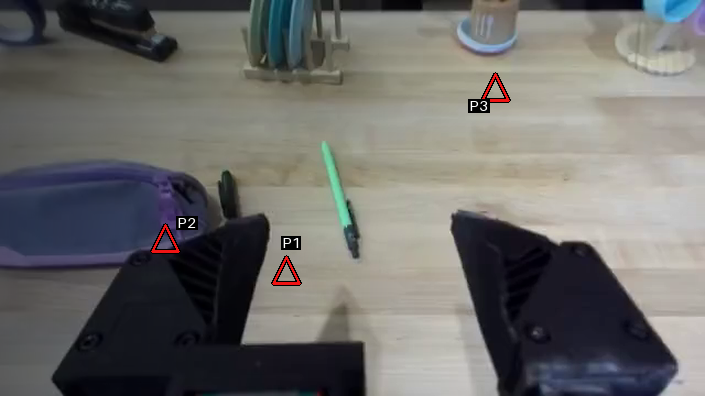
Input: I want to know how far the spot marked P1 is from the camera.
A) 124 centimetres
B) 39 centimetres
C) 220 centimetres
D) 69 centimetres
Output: B) 39 centimetres
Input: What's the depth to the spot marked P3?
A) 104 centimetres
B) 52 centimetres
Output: B) 52 centimetres
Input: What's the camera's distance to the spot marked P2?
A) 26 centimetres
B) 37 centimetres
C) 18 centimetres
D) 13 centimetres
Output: B) 37 centimetres
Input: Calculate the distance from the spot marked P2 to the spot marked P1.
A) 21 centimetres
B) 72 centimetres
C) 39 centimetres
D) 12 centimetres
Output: D) 12 centimetres
